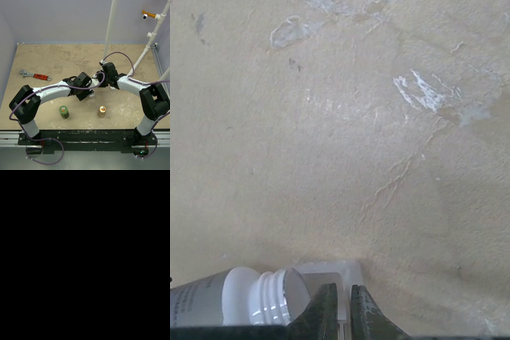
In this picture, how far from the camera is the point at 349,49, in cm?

19.4

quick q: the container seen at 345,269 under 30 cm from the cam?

yes

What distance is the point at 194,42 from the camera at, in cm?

23.9

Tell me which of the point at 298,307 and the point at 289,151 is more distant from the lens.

point at 289,151

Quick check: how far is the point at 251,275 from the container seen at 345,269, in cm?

4.6

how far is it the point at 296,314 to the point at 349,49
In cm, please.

12.4

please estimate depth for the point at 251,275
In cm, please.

17.7

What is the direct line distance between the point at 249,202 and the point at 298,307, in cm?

8.0

